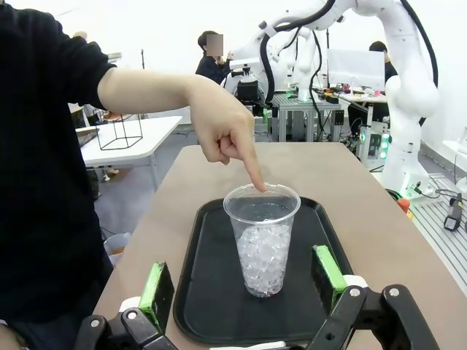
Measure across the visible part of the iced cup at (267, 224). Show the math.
Physical size ≈ 13.0 cm
Edges: (258, 191), (283, 279)
Size in the image = √((283 − 258)² + (279 − 191)²) = 91 px
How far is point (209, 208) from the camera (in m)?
0.565
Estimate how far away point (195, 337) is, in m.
0.300
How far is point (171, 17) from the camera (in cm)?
326.0
